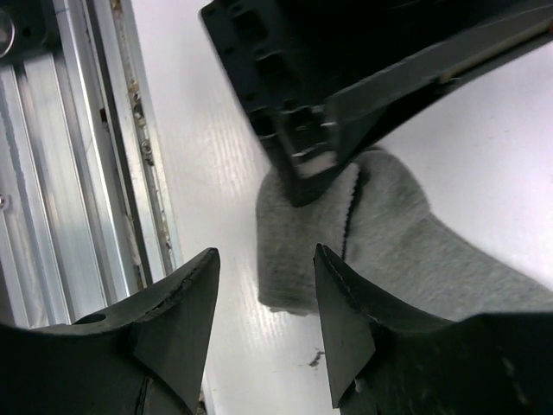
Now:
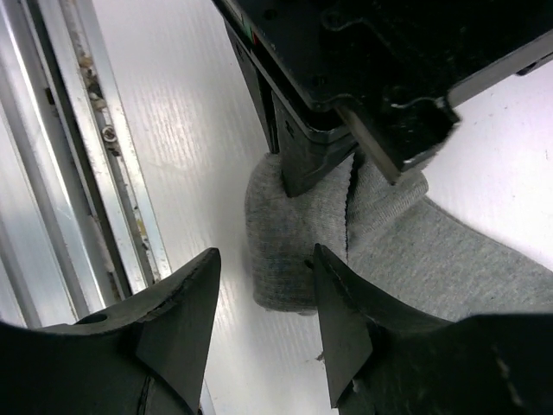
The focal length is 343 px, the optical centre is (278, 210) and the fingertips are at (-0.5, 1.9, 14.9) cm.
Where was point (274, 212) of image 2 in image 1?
[277, 217]
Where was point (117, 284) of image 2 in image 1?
[142, 277]
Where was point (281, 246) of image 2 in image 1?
[280, 248]
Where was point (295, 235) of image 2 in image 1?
[295, 239]
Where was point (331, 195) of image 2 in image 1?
[331, 207]
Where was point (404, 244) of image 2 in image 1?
[410, 261]
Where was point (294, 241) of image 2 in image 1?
[293, 244]
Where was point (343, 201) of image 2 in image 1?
[344, 213]
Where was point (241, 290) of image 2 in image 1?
[250, 292]
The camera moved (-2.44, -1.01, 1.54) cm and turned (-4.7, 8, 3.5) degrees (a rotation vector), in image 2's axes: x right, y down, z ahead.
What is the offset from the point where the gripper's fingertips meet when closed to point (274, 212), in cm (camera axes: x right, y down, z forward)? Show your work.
Match in image 1: (277, 217)
Lens distortion: small
Without the rotation = (277, 217) rotated by (4.7, -8, -3.5) degrees = (228, 190)
Shift in x = 228 − 274 = -46 px
Pixels from centre = 228 − 278 = -50 px
Depth = (focal length × move right − pixels from centre × move ahead) ÷ shift = (343 × (-2.44) − (-50) × 1.54) ÷ (-46) = (-836.92 − (-77)) ÷ (-46) = -759.92 ÷ (-46) = 16.5 cm
Right of the camera = (x − centre x) × depth ÷ focal length = (274 − 278) × 16.5 ÷ 343 = -0.2 cm
Down from the camera = (y − centre y) × depth ÷ focal length = (212 − 210) × 16.5 ÷ 343 = 0.1 cm
Offset = (right, down, depth) − fingertips = (-0.2, 0.1, 16.5) − (-0.5, 1.9, 14.9) = (0.3, -1.8, 1.6) cm
Is that point where the fingertips would close? no
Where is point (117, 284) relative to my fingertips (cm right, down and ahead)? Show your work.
Match in image 1: (142, 277)
Lens distortion: small
Without the rotation = (142, 277) rotated by (4.7, -8, -3.5) degrees = (89, 262)
Shift in x = 89 − 117 = -28 px
Pixels from centre = 89 − 278 = -189 px
Depth = (focal length × move right − pixels from centre × move ahead) ÷ shift = (343 × (-2.44) − (-189) × 1.54) ÷ (-28) = (-836.92 − (-291.06)) ÷ (-28) = -545.86 ÷ (-28) = 19.5 cm
Right of the camera = (x − centre x) × depth ÷ focal length = (117 − 278) × 19.5 ÷ 343 = -9.2 cm
Down from the camera = (y − centre y) × depth ÷ focal length = (284 − 210) × 19.5 ÷ 343 = 4.2 cm
Offset = (right, down, depth) − fingertips = (-9.2, 4.2, 19.5) − (-0.5, 1.9, 14.9) = (-8.7, 2.3, 4.6) cm
Is that point where the fingertips would close? no
